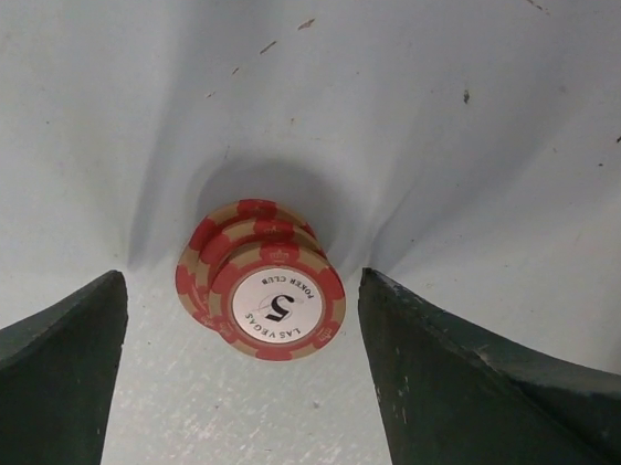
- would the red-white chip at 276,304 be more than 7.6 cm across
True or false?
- False
